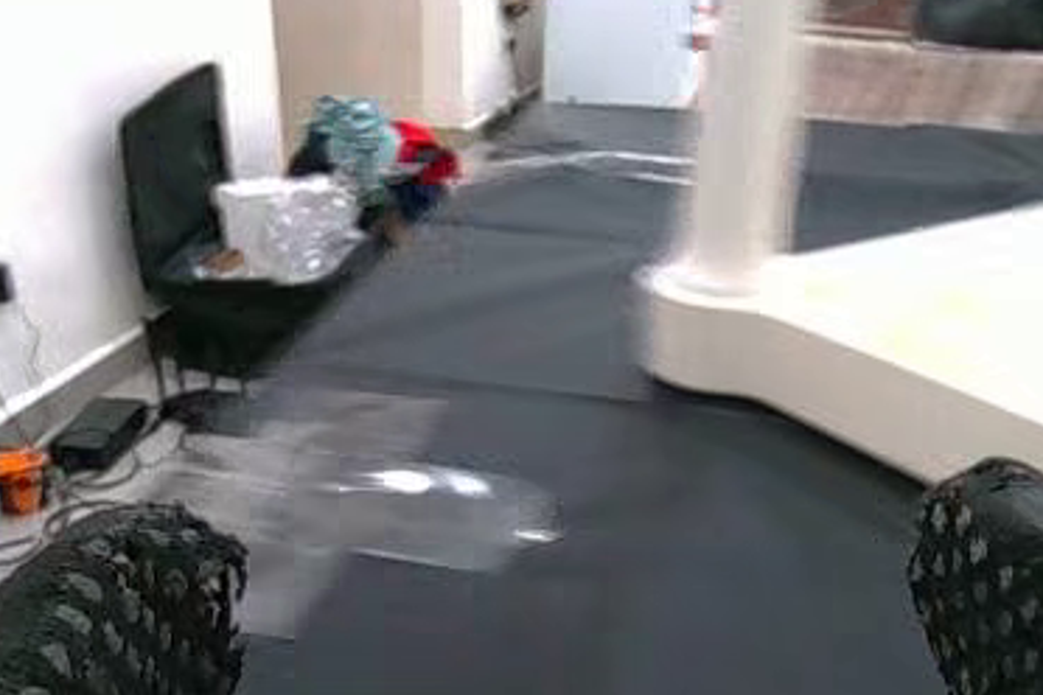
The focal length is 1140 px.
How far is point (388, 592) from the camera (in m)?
0.298
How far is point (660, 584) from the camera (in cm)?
30.5
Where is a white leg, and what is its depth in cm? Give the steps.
Position in the image: (750, 135)
Edge pixels: (712, 50), (803, 66)
Size in the image = sqrt((803 - 712)**2 + (66 - 50)**2) = 92 px
Physical size ~ 2.6 cm
Depth = focal length * physical size / size in the image = 1140 * 2.6 / 92 = 32.2 cm
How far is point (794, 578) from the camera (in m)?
0.308
